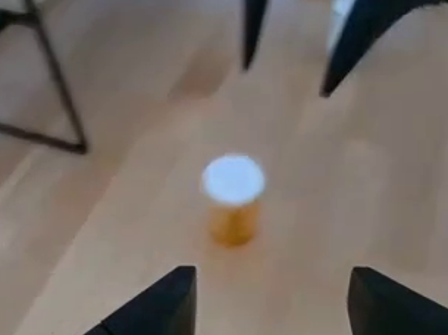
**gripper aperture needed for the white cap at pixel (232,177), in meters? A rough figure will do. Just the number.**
0.05

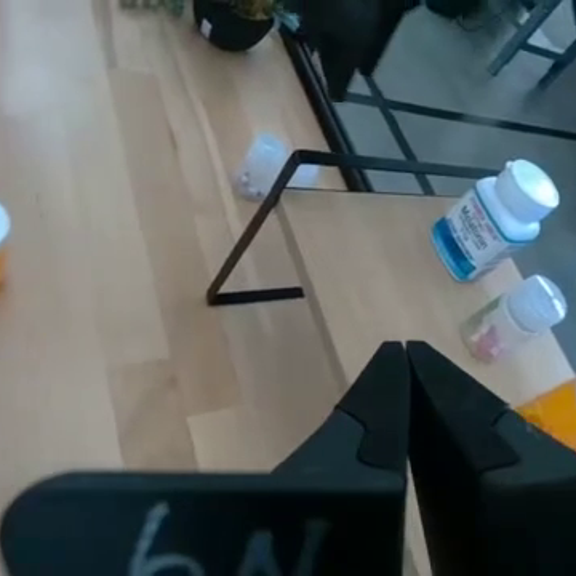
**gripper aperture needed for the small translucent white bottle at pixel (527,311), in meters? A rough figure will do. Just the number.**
0.03

